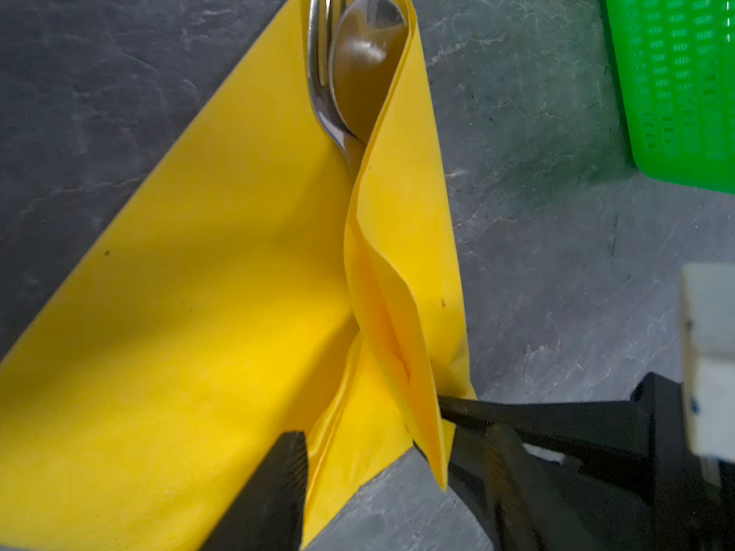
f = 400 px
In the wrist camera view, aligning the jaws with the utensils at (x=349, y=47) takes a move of 1.2 cm left and 7.9 cm up.
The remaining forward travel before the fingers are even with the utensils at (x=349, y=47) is 8.9 cm.
